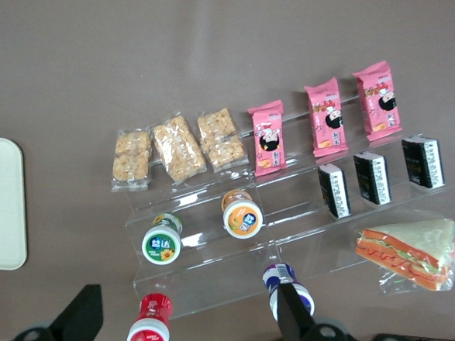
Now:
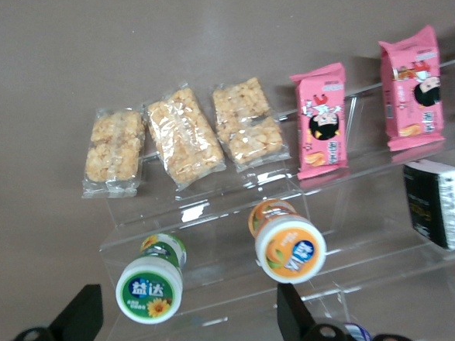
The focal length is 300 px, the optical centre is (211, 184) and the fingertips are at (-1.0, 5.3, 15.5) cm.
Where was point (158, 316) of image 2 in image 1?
[167, 260]
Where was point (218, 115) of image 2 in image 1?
[201, 134]
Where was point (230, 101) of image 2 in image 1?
[209, 124]
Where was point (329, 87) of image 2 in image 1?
[271, 117]
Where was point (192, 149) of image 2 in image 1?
[184, 157]
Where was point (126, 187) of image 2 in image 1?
[141, 183]
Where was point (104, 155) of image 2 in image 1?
[125, 162]
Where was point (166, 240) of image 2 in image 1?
[169, 217]
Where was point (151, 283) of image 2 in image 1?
[162, 240]
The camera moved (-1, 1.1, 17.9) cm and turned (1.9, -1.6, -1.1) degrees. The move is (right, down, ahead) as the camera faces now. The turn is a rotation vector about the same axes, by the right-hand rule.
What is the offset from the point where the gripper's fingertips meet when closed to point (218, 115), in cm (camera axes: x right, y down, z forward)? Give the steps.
Same point in image 1: (201, 134)
Lens distortion: small
With the camera's turn undone = (201, 134) rotated by (-1.9, 1.6, 1.1) degrees = (210, 144)
Shift in y = 144 - 115 = 29 px
Pixels from centre = 144 - 184 = -40 px
Depth = (focal length * move down - pixels from centre * move ahead) / shift = (300 * 1.1 - (-40) * 17.9) / 29 = (330 - (-716)) / 29 = 1046 / 29 = 36.1 cm
Right of the camera = (x - centre x) * depth / focal length = (218 - 211) * 36.1 / 300 = 0.8 cm
Down from the camera = (y - centre y) * depth / focal length = (115 - 184) * 36.1 / 300 = -8.3 cm
From the fingertips = (right, down, depth) - fingertips = (0.8, -8.3, 36.1) - (-1.0, 5.3, 15.5) = (1.8, -13.6, 20.6) cm
Would the fingertips close on that exact spot? no
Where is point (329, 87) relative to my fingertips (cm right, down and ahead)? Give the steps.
Same point in image 1: (271, 117)
Lens distortion: small
With the camera's turn undone = (271, 117) rotated by (-1.9, 1.6, 1.1) degrees = (281, 128)
Shift in x = 281 - 329 = -48 px
Pixels from centre = 281 - 211 = 70 px
Depth = (focal length * move right - pixels from centre * move ahead) / shift = (300 * (-1) - 70 * 17.9) / (-48) = (-300 - 1253) / (-48) = -1553 / (-48) = 32.4 cm
Right of the camera: about 12.8 cm
Down from the camera: about -10.6 cm
From the fingertips = (right, down, depth) - fingertips = (12.8, -10.6, 32.4) - (-1.0, 5.3, 15.5) = (13.8, -15.9, 16.9) cm
Would the fingertips close on that exact spot? no
